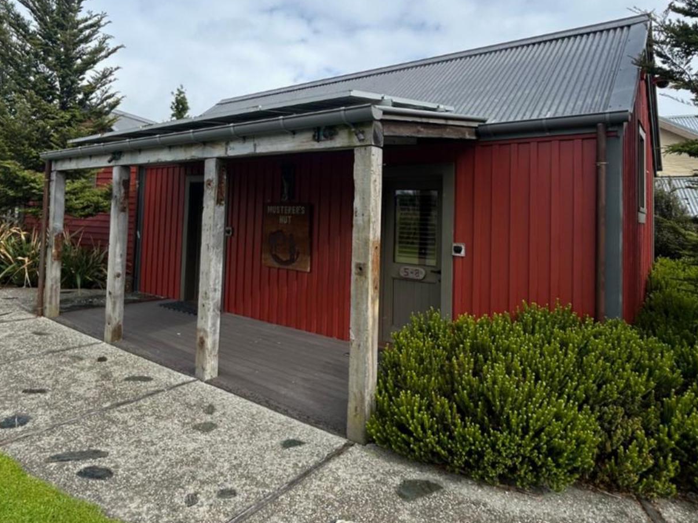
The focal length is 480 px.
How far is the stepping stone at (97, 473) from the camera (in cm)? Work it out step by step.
Endpoints: (78, 471), (113, 475)
Actual size ~ 22.3 cm
Size in the image = sqrt((113 - 78)**2 + (475 - 471)**2) = 35 px
Distance from the camera = focal length * actual size / size in the image = 480 * 22.3 / 35 = 305.8 cm
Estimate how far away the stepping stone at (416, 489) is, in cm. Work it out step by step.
Endpoints: (395, 491), (442, 488)
Actual size ~ 29.0 cm
Size in the image = sqrt((442 - 395)**2 + (491 - 488)**2) = 47 px
Distance from the camera = focal length * actual size / size in the image = 480 * 29.0 / 47 = 296.2 cm
